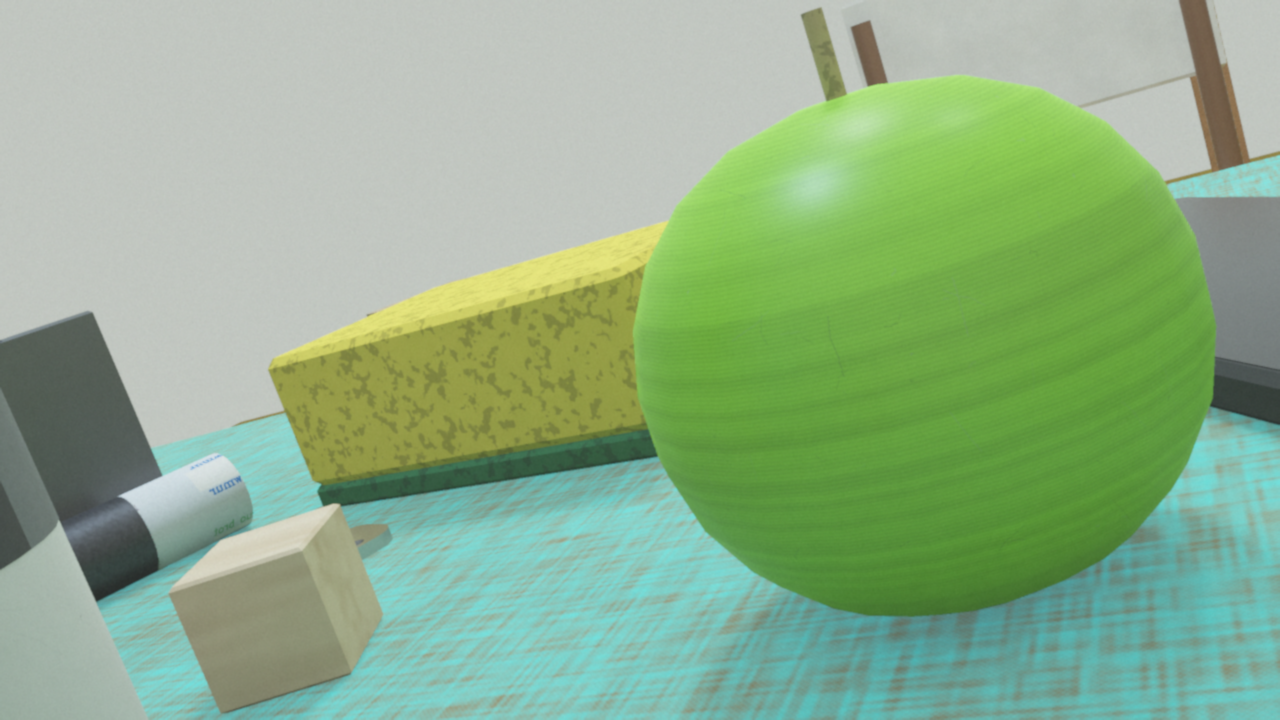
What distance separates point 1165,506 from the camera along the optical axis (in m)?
0.14

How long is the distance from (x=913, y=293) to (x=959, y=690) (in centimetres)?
4.3

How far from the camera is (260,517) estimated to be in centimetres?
31.4

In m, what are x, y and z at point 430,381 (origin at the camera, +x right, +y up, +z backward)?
(-0.047, -0.005, -0.265)

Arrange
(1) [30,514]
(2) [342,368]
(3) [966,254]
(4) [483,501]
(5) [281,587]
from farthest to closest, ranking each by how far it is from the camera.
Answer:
1. (2) [342,368]
2. (4) [483,501]
3. (5) [281,587]
4. (1) [30,514]
5. (3) [966,254]

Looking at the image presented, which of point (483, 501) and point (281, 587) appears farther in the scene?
point (483, 501)

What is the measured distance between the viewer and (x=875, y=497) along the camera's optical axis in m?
0.11

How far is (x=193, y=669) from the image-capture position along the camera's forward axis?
0.684 feet

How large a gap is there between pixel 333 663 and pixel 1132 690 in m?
0.12

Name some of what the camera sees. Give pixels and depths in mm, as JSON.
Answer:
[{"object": "sponge", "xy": [477, 379], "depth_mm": 258}]

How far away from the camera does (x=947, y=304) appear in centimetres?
10.7

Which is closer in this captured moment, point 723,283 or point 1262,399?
point 723,283

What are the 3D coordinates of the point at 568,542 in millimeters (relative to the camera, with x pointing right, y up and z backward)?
(-13, -32, -208)

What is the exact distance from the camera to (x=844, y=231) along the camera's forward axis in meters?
0.11

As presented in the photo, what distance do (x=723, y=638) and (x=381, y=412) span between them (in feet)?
0.48

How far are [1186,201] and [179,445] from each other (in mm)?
414

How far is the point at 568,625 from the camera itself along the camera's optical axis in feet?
0.56

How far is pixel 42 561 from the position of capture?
0.476ft
